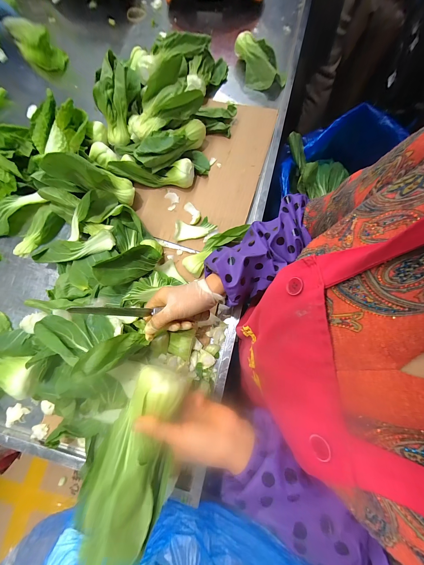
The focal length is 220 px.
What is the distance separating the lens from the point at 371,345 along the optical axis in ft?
0.560

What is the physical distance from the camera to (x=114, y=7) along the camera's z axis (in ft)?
2.058

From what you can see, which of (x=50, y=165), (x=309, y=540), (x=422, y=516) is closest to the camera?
(x=422, y=516)

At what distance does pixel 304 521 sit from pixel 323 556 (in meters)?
0.042

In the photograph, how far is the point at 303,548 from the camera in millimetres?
224

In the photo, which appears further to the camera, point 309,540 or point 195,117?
point 195,117

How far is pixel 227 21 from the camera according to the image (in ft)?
2.112

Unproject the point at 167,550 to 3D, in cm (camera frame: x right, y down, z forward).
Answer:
(-7.0, 41.9, 35.1)

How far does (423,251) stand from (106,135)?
64.0 cm

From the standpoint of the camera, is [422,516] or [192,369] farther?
[192,369]

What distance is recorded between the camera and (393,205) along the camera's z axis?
0.184m

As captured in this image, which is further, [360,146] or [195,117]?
[360,146]

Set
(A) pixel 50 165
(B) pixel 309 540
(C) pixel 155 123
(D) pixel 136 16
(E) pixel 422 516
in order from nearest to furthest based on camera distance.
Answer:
1. (E) pixel 422 516
2. (B) pixel 309 540
3. (A) pixel 50 165
4. (C) pixel 155 123
5. (D) pixel 136 16

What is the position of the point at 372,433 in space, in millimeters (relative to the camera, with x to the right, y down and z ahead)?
(118, 111, 165)

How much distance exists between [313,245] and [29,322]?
0.509 m

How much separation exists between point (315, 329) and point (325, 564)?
24.6 cm

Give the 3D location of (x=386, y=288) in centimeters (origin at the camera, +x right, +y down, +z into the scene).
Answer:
(13.9, 0.5, 17.9)

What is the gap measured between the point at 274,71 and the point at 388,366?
703 millimetres

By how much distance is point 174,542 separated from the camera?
0.358 meters

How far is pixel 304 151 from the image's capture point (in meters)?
0.651

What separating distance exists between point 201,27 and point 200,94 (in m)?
0.442

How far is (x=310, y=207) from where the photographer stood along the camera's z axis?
33.3 centimetres

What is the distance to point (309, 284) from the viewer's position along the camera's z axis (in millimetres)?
217
